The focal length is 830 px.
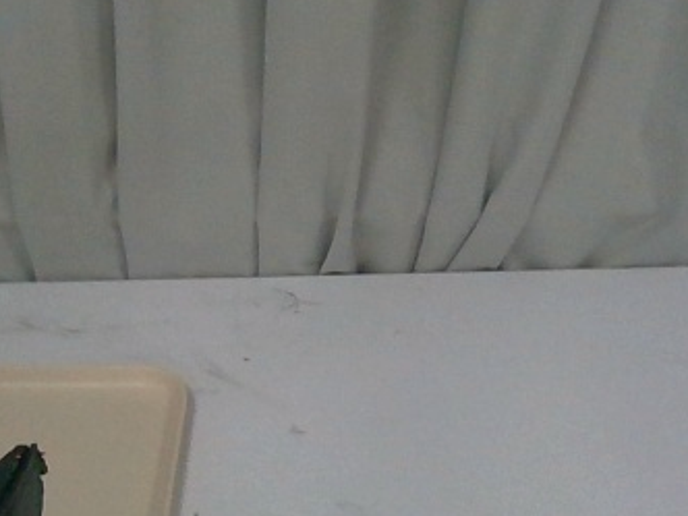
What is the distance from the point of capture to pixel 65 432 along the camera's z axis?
47.5 cm

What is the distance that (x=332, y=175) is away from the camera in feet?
1.883

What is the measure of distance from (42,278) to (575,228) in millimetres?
404

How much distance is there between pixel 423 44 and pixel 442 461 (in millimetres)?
261

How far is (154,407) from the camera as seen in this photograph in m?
0.500

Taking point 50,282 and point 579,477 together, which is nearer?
point 579,477

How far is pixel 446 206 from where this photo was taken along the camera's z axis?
601mm

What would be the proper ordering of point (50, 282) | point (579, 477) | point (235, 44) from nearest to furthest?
point (579, 477), point (235, 44), point (50, 282)

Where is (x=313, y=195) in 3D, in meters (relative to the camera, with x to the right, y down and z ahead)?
(-0.022, -0.044, 0.585)

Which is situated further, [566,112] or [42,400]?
[566,112]

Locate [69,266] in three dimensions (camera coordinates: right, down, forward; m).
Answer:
(-0.207, 0.006, 0.609)

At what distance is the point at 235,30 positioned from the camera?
508 mm

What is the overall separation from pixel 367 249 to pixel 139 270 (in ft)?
0.569

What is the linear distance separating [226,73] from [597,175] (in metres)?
0.271

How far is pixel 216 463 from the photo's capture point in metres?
0.464

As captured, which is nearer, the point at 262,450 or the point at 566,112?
the point at 262,450

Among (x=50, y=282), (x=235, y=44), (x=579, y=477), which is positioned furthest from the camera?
(x=50, y=282)

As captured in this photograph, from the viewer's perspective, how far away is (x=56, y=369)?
0.512 m

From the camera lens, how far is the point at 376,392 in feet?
1.715

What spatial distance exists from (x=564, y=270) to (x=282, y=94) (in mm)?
273

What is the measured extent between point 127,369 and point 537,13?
0.337 metres

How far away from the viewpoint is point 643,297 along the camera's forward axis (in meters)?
0.631

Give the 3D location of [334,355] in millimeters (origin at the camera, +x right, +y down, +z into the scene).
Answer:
(-7, 65, 555)
